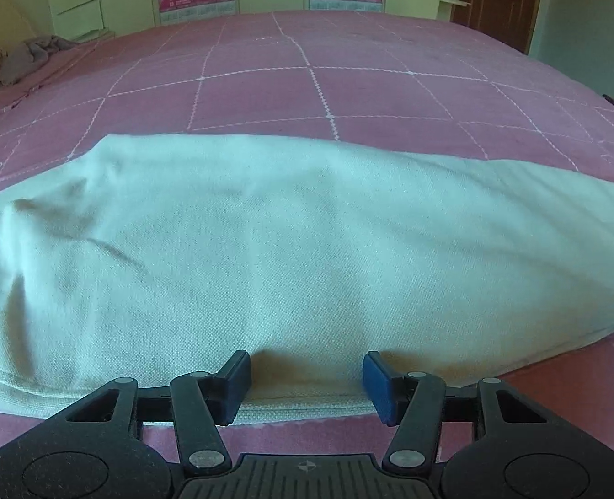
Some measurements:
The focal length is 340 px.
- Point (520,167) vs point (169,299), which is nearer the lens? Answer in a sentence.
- Looking at point (520,167) and point (169,299), what sits nearer the lens is point (169,299).
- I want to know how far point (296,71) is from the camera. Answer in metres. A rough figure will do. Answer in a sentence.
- Point (296,71) sits 0.44 m from the camera.
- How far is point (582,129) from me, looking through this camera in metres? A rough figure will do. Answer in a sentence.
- Point (582,129) appears at a camera distance of 0.41 m.
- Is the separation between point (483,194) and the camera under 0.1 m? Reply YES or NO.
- NO
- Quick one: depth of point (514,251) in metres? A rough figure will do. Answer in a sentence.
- The scene depth at point (514,251) is 0.21 m.
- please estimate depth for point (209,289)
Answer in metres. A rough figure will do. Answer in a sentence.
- Looking through the camera, point (209,289) is about 0.19 m away.
